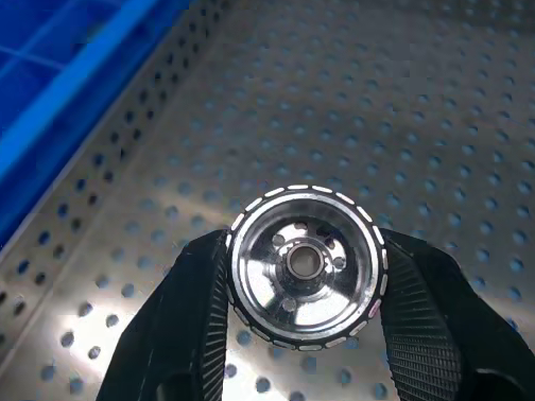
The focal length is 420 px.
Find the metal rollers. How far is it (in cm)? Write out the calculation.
Pixel: (304, 265)
Opposite edges: (303, 184), (311, 350)
Apparent size = sqrt((311 - 303)**2 + (350 - 184)**2) = 166 px
Actual size ~ 3.6 cm
Depth = focal length * actual size / apparent size = 420 * 3.6 / 166 = 9.1 cm
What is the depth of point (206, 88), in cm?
27.9
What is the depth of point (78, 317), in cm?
21.0
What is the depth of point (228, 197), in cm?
23.8
